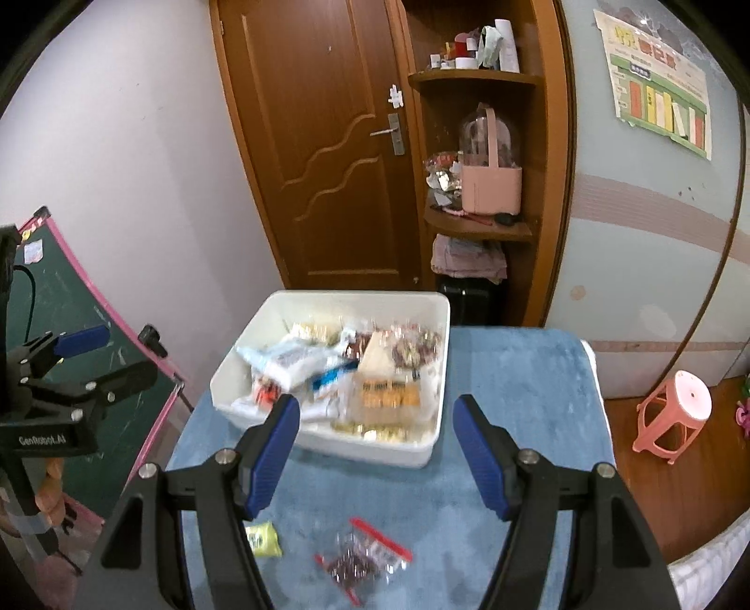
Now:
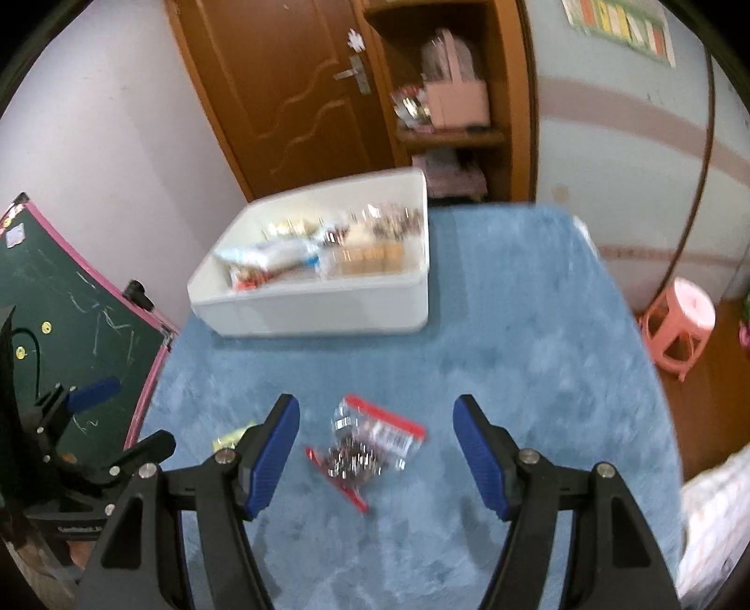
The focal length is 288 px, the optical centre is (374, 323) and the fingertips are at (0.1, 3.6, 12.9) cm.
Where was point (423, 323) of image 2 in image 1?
[426, 462]
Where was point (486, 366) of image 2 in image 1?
[473, 506]
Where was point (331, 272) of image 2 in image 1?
[348, 401]
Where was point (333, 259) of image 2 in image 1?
[351, 383]
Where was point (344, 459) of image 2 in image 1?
[346, 565]
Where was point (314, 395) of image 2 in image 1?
[324, 509]
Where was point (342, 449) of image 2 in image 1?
[344, 558]
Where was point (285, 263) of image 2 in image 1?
[304, 379]
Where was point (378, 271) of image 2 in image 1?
[392, 418]
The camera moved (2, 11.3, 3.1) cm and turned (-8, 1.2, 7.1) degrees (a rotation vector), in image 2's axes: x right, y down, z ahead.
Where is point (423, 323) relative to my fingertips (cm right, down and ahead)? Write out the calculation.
In image 1: (426, 462)
Lens distortion: too large to triangulate
Depth by eye: about 30.0 cm
Right of the camera = (x - centre x) * depth / focal length = (423 - 374) * 30.0 / 288 = 5.1 cm
Down from the camera = (y - centre y) * depth / focal length = (323 - 323) * 30.0 / 288 = 0.0 cm
Offset = (right, down, depth) - fingertips = (5.1, 0.0, 30.0) - (0.1, 3.6, 12.9) = (5.0, -3.6, 17.1) cm
Would the fingertips close on that exact spot? no
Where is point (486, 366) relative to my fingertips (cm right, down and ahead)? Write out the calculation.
In image 1: (473, 506)
Lens distortion: too large to triangulate
Depth by eye: about 25.9 cm
Right of the camera: about 10.7 cm
Down from the camera: about 4.1 cm
Offset = (right, down, depth) - fingertips = (10.7, 4.1, 25.9) - (0.1, 3.6, 12.9) = (10.6, 0.5, 13.0) cm
Would the fingertips close on that exact spot? no
